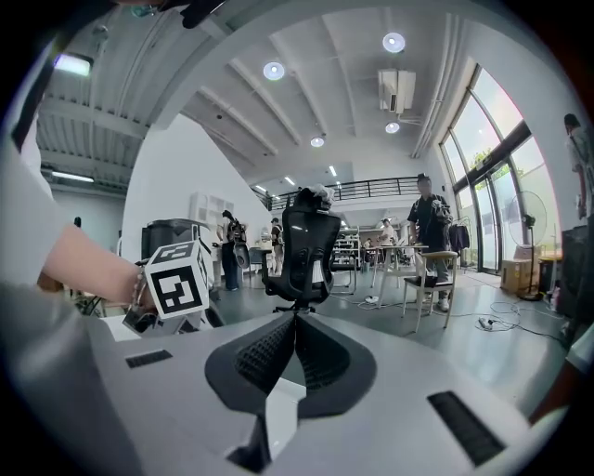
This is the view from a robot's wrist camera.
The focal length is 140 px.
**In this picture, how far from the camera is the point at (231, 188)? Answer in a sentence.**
It's 3.4m away.

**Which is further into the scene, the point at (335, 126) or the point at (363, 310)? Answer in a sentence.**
The point at (335, 126) is deeper.

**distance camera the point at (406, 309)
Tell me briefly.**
About 1.4m.

